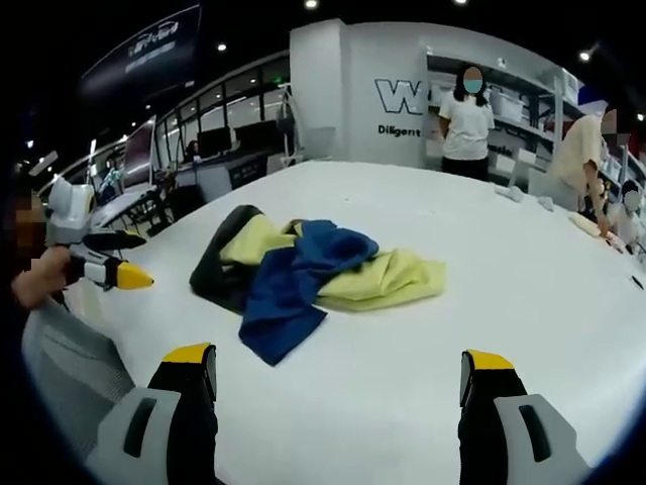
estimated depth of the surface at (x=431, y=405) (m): 0.14
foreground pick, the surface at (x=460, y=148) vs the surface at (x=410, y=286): surface at (x=410, y=286)
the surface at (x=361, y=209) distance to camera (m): 0.50
